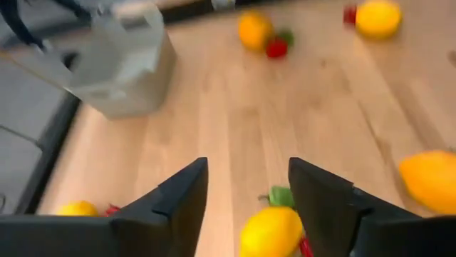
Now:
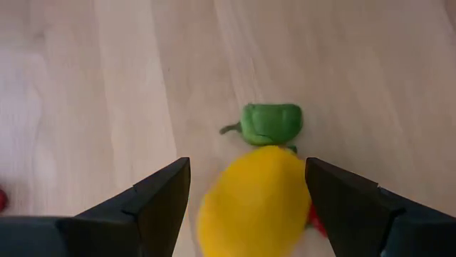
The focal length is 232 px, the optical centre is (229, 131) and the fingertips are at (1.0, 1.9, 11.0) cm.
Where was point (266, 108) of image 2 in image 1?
[283, 188]
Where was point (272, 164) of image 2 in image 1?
[282, 214]
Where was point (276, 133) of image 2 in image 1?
[287, 201]
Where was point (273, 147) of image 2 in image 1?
[285, 207]
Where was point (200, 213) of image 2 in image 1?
[239, 240]
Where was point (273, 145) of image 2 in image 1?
[285, 206]
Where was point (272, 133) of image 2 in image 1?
[285, 201]
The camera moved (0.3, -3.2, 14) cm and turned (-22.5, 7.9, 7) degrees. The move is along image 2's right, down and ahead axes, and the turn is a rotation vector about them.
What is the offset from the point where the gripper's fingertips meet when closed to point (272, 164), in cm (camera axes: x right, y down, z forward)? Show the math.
Same point in image 1: (282, 214)
Lens distortion: small
With the camera's turn undone = (282, 214) rotated by (22.5, -7.9, -7) degrees = (251, 114)
Parallax in y = 114 - 164 = -50 px
Pixels from centre = 114 - 131 = -17 px
Depth = (focal length * move down - pixels from centre * move ahead) / parallax = (232 * (-3.2) - (-17) * 14) / (-50) = (-742.4 - (-238)) / (-50) = -504.4 / (-50) = 10.1 cm
Right of the camera = (x - centre x) * depth / focal length = (272 - 229) * 10.1 / 232 = 1.9 cm
Down from the camera = (y - centre y) * depth / focal length = (164 - 131) * 10.1 / 232 = 1.4 cm
From the fingertips = (right, down, depth) - fingertips = (1.9, 1.4, 10.1) - (1.0, 1.9, 11.0) = (0.9, -0.5, -0.9) cm
Between the fingers? yes
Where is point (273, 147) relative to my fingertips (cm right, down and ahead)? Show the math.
Same point in image 1: (285, 207)
Lens distortion: small
With the camera's turn undone = (285, 207) rotated by (22.5, -7.9, -7) degrees = (253, 108)
Parallax in y = 108 - 147 = -39 px
Pixels from centre = 108 - 131 = -23 px
Depth = (focal length * move down - pixels from centre * move ahead) / parallax = (232 * (-3.2) - (-23) * 14) / (-39) = (-742.4 - (-322)) / (-39) = -420.4 / (-39) = 10.8 cm
Right of the camera = (x - centre x) * depth / focal length = (273 - 229) * 10.8 / 232 = 2.0 cm
Down from the camera = (y - centre y) * depth / focal length = (147 - 131) * 10.8 / 232 = 0.7 cm
From the fingertips = (right, down, depth) - fingertips = (2.0, 0.7, 10.8) - (1.0, 1.9, 11.0) = (1.0, -1.2, -0.2) cm
Between the fingers? maybe
